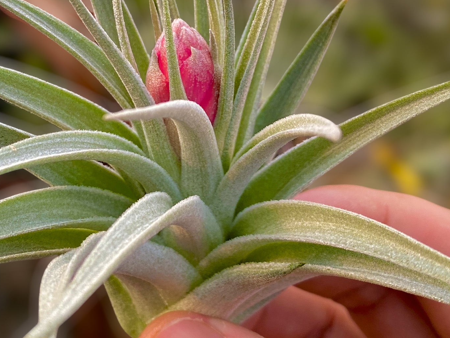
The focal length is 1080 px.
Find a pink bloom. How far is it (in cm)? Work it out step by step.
Position in the image: (187, 68)
Opposite edges: (173, 20), (211, 122)
Size in pixels = √((211 − 173)² + (122 − 20)²) = 109 px
Actual size ≈ 2.1 cm
Depth = focal length × actual size ÷ size in pixels = 1080 × 2.1 ÷ 109 = 20.8 cm
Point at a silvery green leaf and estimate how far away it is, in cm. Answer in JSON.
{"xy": [353, 241], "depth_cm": 18.3}
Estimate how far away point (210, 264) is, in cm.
21.0
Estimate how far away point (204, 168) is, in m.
0.203
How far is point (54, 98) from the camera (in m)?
0.205
